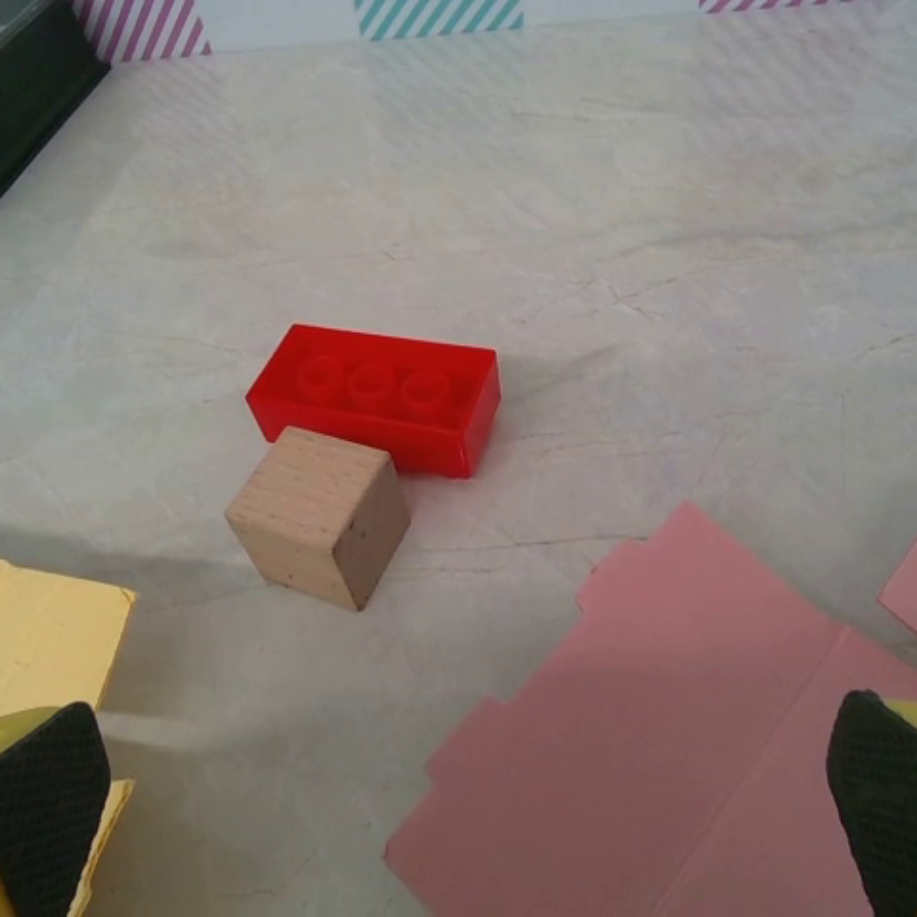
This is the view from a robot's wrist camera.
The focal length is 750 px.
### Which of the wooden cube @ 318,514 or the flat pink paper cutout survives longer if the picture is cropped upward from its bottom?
the wooden cube

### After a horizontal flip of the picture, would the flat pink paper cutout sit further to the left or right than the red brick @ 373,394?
left

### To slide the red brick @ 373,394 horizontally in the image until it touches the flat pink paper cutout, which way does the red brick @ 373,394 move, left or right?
right

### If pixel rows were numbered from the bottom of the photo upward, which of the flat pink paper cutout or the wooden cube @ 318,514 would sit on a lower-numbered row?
the flat pink paper cutout

